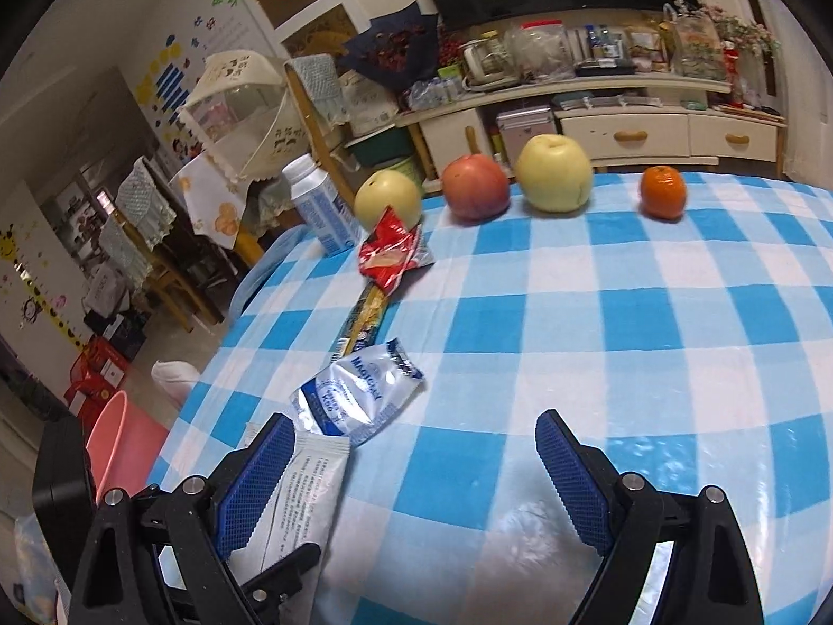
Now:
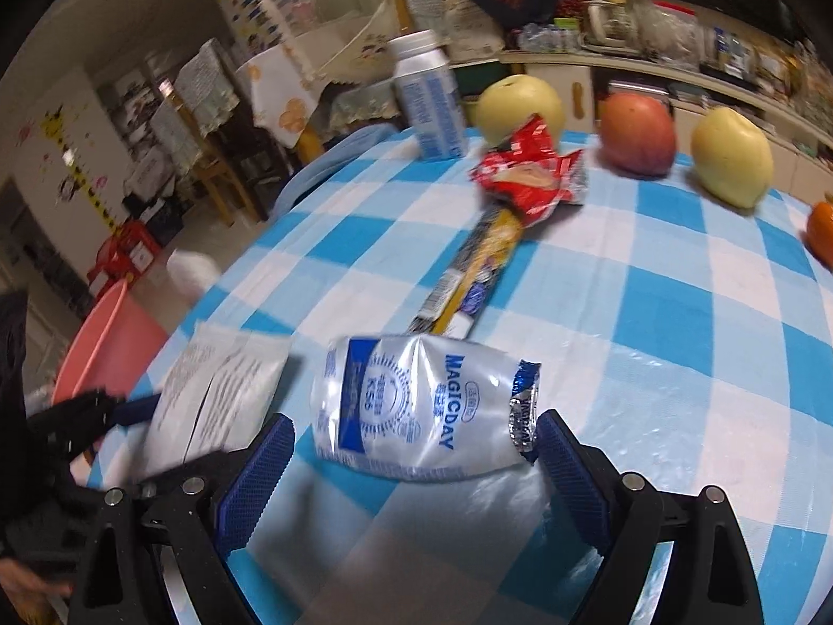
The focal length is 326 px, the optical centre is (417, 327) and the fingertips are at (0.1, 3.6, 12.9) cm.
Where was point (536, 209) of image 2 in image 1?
[389, 282]
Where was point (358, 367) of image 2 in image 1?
[313, 396]
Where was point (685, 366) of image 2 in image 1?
[497, 352]
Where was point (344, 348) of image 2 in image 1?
[300, 393]
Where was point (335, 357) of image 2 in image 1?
[298, 401]
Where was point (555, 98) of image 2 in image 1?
[407, 182]
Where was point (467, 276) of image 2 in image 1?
[352, 338]
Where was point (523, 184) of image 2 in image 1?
[381, 266]
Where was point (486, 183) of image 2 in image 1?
[362, 270]
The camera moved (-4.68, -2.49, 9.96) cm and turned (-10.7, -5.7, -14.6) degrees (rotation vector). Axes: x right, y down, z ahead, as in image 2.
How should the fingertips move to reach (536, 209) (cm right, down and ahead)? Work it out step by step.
In image 1: (389, 282)
Lens distortion: too large to triangulate
Estimated depth ≈ 16.6 cm
Right of the camera ≈ 6.7 cm
Down from the camera ≈ -6.6 cm
From the fingertips = (right, down, depth) − fingertips = (6.7, -6.6, 16.6) − (0.1, 3.6, 12.9) = (6.6, -10.2, 3.7) cm
If I closed now, would that point be between the fingertips? no
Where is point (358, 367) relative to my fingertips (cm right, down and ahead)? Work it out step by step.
In image 1: (313, 396)
Lens distortion: small
Corrected for the turn = (313, 396) rotated by (10.7, 5.7, 14.6) degrees = (343, 311)
Parallax in y = 311 − 367 = -56 px
Pixels from centre = 311 − 327 = -16 px
Depth = (focal length × move down − pixels from centre × move ahead) ÷ parallax = (326 × (-2.49) − (-16) × 9.96) ÷ (-56) = (-811.74 − (-159.36)) ÷ (-56) = -652.38 ÷ (-56) = 11.6 cm
Right of the camera = (x − centre x) × depth ÷ focal length = (358 − 417) × 11.6 ÷ 326 = -2.1 cm
Down from the camera = (y − centre y) × depth ÷ focal length = (367 − 327) × 11.6 ÷ 326 = 1.4 cm
From the fingertips = (right, down, depth) − fingertips = (-2.1, 1.4, 11.6) − (0.1, 3.6, 12.9) = (-2.2, -2.2, -1.3) cm
If I closed now, would that point be between the fingertips? no
